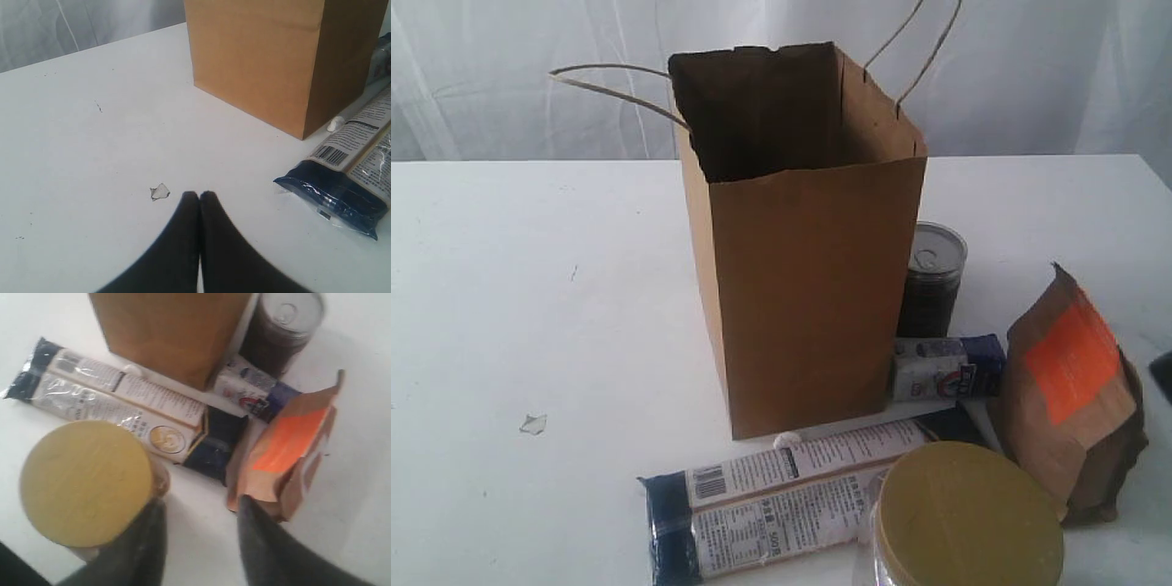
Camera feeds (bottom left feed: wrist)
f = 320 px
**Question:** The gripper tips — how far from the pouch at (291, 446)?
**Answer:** The fingertips are 16.2 cm from the pouch at (291, 446).

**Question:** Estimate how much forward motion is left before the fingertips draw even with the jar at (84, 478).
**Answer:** 10.5 cm.

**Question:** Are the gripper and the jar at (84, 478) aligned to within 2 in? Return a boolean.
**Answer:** False

